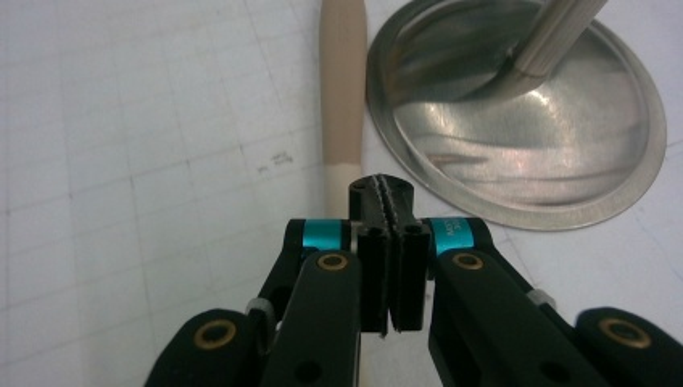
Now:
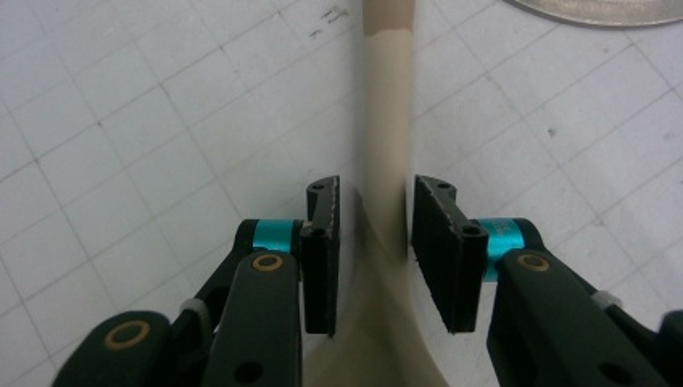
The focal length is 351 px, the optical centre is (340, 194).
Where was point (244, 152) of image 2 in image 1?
[173, 250]
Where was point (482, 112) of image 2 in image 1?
hidden
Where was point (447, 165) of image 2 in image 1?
hidden
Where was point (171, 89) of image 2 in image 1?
[137, 184]
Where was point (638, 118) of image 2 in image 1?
hidden
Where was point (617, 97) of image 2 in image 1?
hidden
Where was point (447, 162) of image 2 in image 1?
hidden
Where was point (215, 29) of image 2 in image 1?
[188, 148]
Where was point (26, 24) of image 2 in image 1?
[52, 110]
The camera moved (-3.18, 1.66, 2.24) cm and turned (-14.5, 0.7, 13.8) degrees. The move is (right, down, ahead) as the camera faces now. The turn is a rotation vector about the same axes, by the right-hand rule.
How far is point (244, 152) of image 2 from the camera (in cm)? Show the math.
Match in image 1: (173, 250)
Lens distortion: small
Without the rotation = (173, 250) rotated by (14.5, -0.7, -13.8) degrees = (179, 200)
Disparity in x = 179 - 244 = -65 px
Pixels from centre = 179 - 340 = -161 px
Depth = (focal length * move right - pixels from centre * move ahead) / disparity = (351 * (-3.18) - (-161) * 2.24) / (-65) = (-1116.18 - (-360.64)) / (-65) = -755.54 / (-65) = 11.6 cm
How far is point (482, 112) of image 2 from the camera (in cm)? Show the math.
Match in image 1: hidden, so can't triangulate
Depth ~ 11.6 cm
